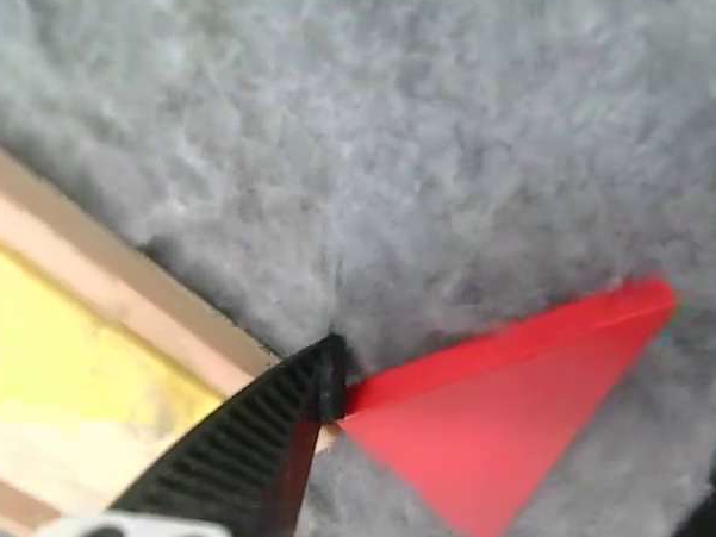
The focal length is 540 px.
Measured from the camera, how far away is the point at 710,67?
7.7 centimetres

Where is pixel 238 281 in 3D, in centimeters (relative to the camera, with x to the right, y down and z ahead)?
(-2.5, 0.3, 11.2)

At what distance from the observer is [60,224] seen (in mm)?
101

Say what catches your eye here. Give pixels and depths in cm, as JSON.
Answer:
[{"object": "grey carpet", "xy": [461, 127], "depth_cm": 8.8}, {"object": "square wooden tray", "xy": [105, 258], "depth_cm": 10.4}]

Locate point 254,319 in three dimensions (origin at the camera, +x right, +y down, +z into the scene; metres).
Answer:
(-0.022, 0.011, 0.117)

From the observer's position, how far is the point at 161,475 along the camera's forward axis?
8.5cm

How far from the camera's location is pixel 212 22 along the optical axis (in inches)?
3.31

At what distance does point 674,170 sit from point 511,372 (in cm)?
4.7

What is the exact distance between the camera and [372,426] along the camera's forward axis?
0.392 feet

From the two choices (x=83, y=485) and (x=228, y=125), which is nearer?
(x=228, y=125)

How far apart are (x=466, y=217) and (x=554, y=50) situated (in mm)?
30

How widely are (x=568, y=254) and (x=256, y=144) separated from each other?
59 millimetres

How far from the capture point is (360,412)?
0.12m

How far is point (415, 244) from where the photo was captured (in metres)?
0.10

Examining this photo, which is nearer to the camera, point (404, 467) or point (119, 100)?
point (119, 100)

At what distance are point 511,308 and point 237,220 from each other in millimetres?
56

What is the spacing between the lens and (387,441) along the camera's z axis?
0.402ft

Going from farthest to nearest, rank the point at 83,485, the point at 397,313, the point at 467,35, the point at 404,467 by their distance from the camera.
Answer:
the point at 83,485 → the point at 404,467 → the point at 397,313 → the point at 467,35
